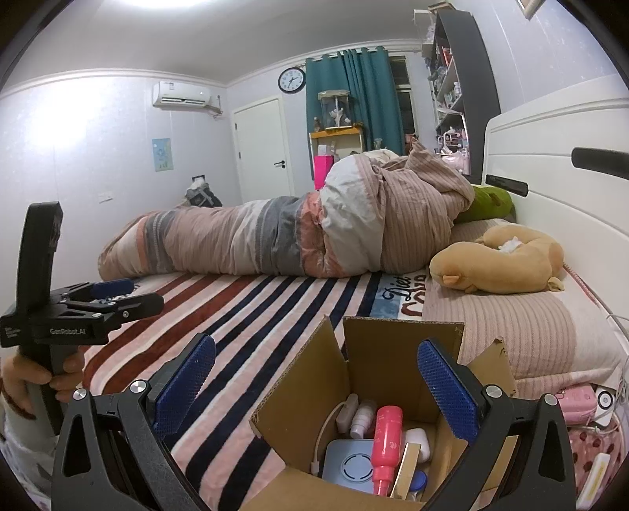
**Question:** Along the viewing direction, how far away is the pink bottle at (385, 442)?
(A) 295 millimetres (B) 205 millimetres
**Answer:** (B)

**Question:** Which object has the greater depth, the white case at (424, 439) or point (351, 97)?
(A) point (351, 97) (B) the white case at (424, 439)
**Answer:** (A)

**Question:** Out of point (343, 216) and the open cardboard box at (377, 362), which is closer in?
(A) point (343, 216) (B) the open cardboard box at (377, 362)
**Answer:** (B)

